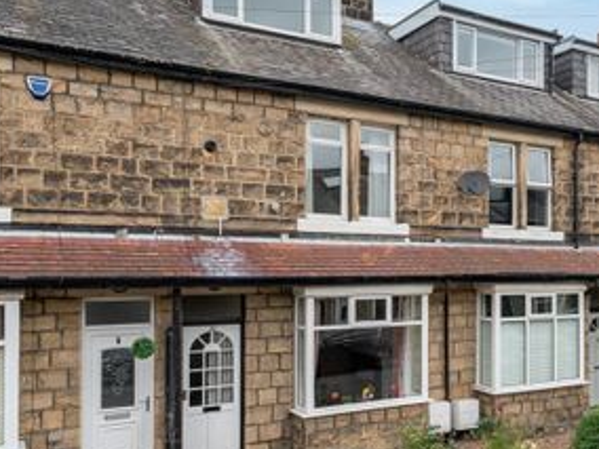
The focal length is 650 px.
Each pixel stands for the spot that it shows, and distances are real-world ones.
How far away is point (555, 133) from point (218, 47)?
22.2ft

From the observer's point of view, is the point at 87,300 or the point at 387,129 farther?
the point at 387,129

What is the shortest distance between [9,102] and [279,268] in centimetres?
409

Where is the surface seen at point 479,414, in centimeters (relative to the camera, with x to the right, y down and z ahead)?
(332, 350, 1150)

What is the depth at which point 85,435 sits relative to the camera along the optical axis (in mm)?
9526

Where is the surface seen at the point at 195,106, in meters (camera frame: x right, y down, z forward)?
(-1.47, -1.77, 10.34)

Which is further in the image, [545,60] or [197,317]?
[545,60]

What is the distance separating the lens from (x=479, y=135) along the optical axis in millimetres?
12147

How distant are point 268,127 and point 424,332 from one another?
425 centimetres

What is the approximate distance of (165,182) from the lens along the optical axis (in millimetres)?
10099

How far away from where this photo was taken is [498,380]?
1139 centimetres

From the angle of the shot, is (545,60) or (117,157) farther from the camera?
(545,60)

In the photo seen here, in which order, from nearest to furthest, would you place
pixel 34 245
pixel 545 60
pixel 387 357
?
pixel 34 245
pixel 387 357
pixel 545 60

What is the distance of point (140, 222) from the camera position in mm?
9943

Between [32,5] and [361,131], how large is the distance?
520cm

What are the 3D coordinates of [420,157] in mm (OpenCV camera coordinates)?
(2227, -1230, 11621)

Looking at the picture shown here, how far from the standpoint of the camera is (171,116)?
33.5 ft

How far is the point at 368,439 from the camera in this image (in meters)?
10.3

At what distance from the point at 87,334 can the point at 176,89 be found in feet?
12.2

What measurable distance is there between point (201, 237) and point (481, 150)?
551 cm

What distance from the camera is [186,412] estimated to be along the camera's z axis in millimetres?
10053

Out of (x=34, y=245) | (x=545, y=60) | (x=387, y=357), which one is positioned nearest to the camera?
(x=34, y=245)

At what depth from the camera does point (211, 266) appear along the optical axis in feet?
30.9
